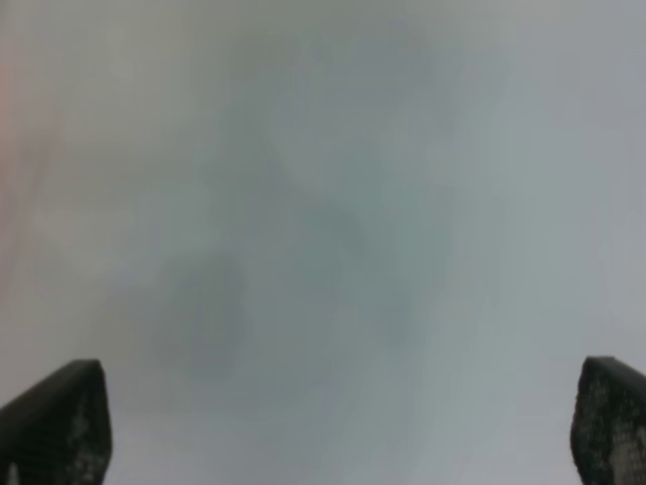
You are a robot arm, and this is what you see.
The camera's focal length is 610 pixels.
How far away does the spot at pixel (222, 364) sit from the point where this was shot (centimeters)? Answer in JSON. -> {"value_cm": 32.9}
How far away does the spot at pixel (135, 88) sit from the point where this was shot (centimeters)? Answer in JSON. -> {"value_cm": 36.3}
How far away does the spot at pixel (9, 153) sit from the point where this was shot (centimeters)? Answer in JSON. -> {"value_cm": 34.3}
